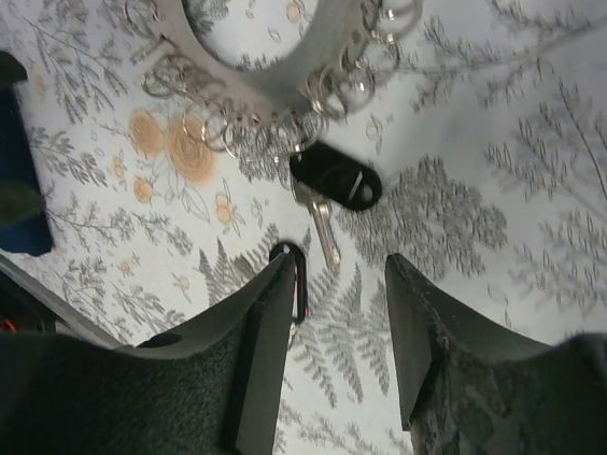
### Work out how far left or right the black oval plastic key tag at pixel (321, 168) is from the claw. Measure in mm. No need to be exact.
Left 9 millimeters.

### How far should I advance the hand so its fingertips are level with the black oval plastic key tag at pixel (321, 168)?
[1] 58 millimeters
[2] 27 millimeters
[1] 58 millimeters

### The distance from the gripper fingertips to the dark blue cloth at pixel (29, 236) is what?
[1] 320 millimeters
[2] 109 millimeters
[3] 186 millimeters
[1] 320 millimeters

